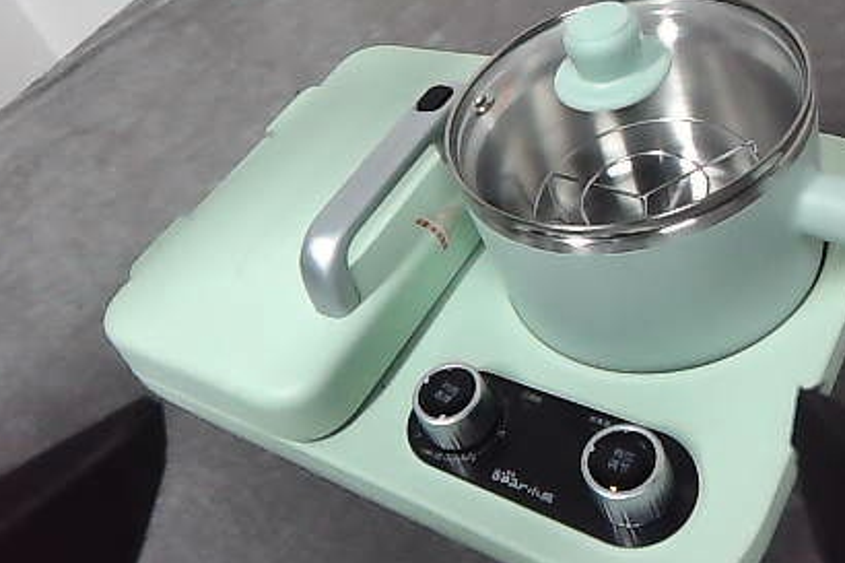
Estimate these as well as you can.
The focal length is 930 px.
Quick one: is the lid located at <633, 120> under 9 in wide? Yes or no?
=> Yes
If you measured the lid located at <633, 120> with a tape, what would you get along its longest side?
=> About 5.9 in
